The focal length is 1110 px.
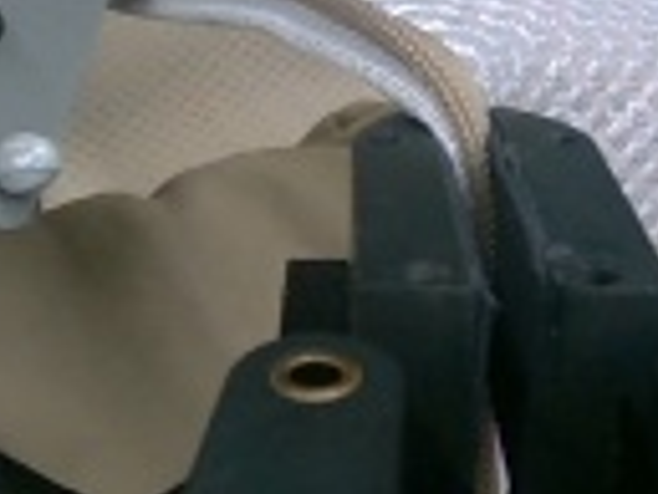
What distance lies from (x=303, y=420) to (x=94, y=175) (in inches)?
8.96

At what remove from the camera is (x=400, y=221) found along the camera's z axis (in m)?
0.088

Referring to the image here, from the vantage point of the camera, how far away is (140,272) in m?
0.187

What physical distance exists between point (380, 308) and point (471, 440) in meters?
0.012

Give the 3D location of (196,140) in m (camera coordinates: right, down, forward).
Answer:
(-0.034, -0.028, 0.291)

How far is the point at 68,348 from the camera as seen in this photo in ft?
0.611

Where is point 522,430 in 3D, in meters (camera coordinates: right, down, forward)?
(0.014, 0.013, 0.082)

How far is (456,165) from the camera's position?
4.21 inches

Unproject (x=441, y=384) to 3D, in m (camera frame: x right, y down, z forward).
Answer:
(0.008, 0.010, 0.080)

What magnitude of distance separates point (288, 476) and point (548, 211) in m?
0.034

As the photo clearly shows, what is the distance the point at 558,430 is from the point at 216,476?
0.027 meters

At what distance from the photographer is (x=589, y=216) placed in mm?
86

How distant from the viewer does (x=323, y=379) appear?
7.5cm

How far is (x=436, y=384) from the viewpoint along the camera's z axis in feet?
0.264

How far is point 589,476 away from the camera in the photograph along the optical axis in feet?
0.262

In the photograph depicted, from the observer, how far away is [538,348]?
7.9 centimetres

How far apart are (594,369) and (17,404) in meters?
0.127

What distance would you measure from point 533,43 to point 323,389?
105mm
